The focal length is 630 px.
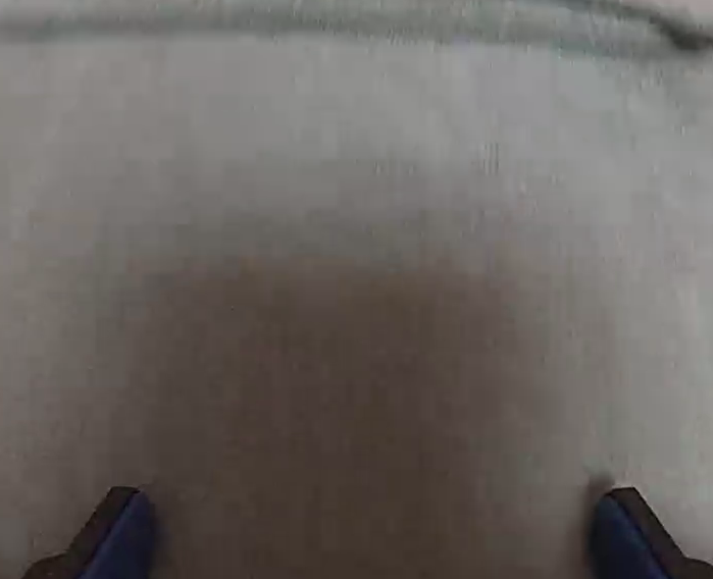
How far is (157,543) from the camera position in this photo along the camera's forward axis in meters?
0.123

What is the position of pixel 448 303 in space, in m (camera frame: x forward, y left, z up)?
(0.149, -0.022, -0.003)

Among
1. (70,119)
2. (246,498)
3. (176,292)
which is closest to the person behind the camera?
(246,498)

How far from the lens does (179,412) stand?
13.8cm

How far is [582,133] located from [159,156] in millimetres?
124

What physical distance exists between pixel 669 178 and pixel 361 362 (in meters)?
0.106

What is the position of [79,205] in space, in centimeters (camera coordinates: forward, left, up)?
(16.7, 7.9, 2.5)

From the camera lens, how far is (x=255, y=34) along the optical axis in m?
0.197

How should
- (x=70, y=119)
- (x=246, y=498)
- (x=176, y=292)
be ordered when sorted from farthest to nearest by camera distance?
(x=70, y=119) > (x=176, y=292) > (x=246, y=498)

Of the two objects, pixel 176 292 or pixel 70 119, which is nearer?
pixel 176 292

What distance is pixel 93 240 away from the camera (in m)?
0.162

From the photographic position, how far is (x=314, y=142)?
0.569 feet

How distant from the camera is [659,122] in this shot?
17.6 centimetres

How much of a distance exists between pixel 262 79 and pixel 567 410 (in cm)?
13.1

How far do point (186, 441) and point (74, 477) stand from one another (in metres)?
0.029

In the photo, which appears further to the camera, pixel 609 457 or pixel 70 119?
pixel 70 119

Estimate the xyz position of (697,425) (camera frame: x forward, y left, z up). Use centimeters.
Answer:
(13.2, -8.1, -3.1)

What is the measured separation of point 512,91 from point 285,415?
11.8cm

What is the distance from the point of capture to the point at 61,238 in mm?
162

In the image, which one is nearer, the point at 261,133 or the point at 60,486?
the point at 60,486

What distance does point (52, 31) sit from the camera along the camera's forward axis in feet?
0.666

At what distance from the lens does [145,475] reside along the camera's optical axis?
131 mm
